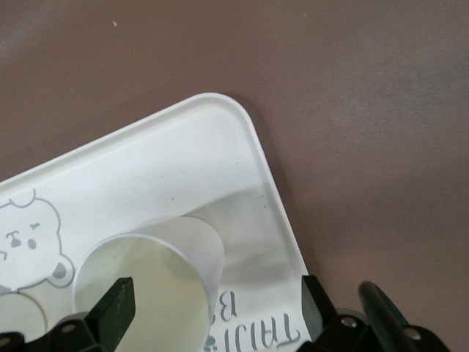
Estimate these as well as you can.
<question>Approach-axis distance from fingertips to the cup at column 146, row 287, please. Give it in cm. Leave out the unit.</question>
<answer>3.3</answer>
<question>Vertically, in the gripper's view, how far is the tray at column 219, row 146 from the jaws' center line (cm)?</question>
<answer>7.7 up</answer>
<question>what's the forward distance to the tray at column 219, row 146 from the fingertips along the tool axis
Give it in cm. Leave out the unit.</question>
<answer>5.9</answer>
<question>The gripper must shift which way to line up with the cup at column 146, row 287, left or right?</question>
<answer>left</answer>
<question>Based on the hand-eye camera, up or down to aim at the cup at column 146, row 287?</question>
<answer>down</answer>
